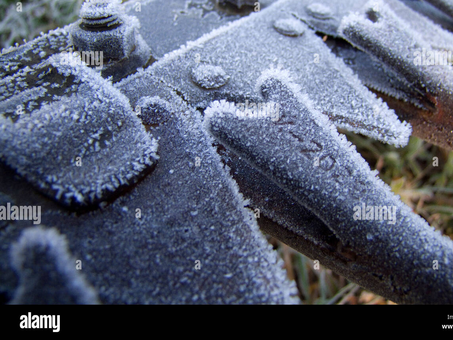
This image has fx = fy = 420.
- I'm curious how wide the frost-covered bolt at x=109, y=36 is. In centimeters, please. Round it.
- 2 centimetres
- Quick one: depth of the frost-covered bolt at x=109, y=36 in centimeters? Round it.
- 13 centimetres
